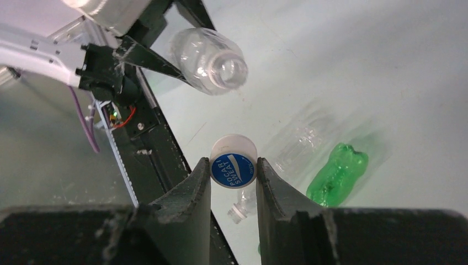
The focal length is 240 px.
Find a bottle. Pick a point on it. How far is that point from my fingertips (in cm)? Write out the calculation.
Where the fingertips would meet: at (234, 161), depth: about 14.9 cm
Bottle: at (207, 56), depth: about 23.0 cm
Forward = object depth - fingertip depth = 23.0 - 14.9 = 8.1 cm
Right of the fingertips: about -2.7 cm
Down from the fingertips: about -9.2 cm
Straight-line distance = sqrt(forward^2 + right^2 + down^2) = sqrt(8.1^2 + (-2.7)^2 + (-9.2)^2) = 12.6 cm
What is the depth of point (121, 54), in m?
0.203
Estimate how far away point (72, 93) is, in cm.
56.0
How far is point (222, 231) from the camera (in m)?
0.439
